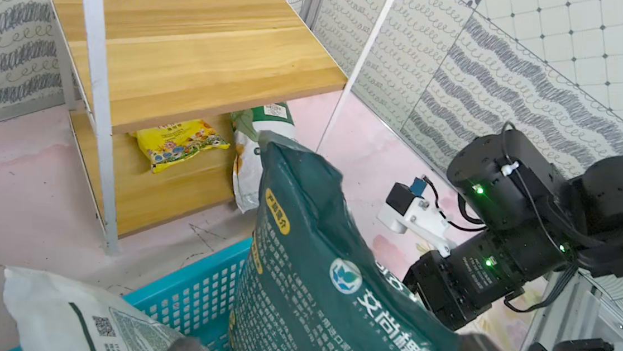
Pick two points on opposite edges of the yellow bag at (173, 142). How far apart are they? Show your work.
Actual size ≈ 9.6 cm
Edge pixels: (143, 153), (213, 128)
Size in the image = sqrt((213 - 143)^2 + (153 - 128)^2) = 74 px
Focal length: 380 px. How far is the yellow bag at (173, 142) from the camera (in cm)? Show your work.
Distance = focal length * actual size / size in the image = 380 * 9.6 / 74 = 49.3 cm
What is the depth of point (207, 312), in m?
0.412
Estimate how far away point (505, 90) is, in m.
0.686
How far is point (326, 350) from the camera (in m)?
0.192
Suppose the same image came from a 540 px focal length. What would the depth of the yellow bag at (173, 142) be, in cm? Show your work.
Distance = focal length * actual size / size in the image = 540 * 9.6 / 74 = 70.1 cm
